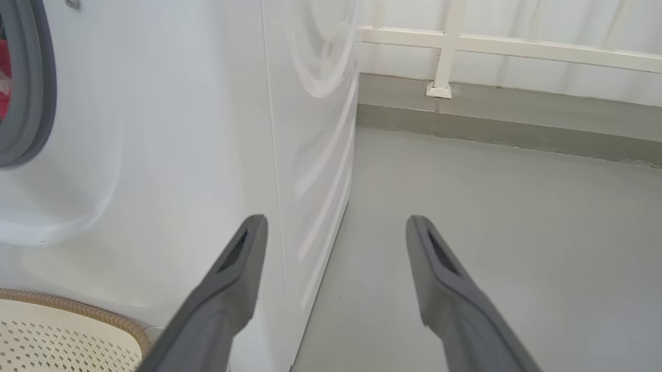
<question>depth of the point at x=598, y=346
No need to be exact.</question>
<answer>50 cm.</answer>
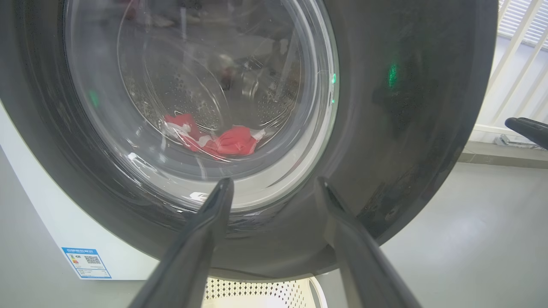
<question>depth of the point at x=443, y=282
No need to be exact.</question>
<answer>55 cm.</answer>
